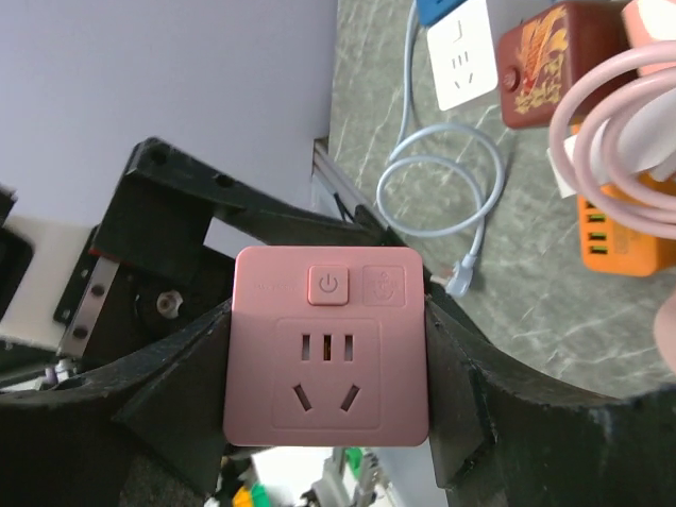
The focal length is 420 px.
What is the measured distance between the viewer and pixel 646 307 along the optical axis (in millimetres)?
285

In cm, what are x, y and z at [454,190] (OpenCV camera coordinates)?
(12.6, -6.8, 44.9)

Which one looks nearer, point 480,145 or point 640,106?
point 640,106

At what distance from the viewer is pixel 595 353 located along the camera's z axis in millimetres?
331

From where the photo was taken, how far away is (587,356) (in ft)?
1.11

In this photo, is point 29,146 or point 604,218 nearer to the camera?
point 604,218

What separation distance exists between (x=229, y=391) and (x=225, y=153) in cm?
66.2

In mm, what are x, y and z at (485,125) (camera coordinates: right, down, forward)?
(138, -120, 387)

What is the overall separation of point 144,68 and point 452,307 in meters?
0.53

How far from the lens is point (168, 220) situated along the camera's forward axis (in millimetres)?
214

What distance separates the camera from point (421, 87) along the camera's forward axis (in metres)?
0.46

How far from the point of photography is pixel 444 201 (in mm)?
469

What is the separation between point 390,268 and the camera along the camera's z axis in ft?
0.42

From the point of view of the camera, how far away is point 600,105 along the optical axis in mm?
183

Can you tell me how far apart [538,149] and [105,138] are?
59.6cm

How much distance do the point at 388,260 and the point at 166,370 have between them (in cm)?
7.0

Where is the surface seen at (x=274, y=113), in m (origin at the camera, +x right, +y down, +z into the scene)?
(-0.108, -0.240, 0.714)

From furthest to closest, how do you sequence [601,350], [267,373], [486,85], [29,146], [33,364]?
[29,146]
[601,350]
[486,85]
[33,364]
[267,373]

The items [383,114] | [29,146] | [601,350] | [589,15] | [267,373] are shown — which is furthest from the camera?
[29,146]

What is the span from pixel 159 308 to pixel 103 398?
0.16 meters

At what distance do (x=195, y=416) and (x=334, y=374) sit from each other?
0.04 m

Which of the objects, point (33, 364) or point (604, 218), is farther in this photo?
point (604, 218)

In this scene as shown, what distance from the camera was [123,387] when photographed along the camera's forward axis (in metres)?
0.07
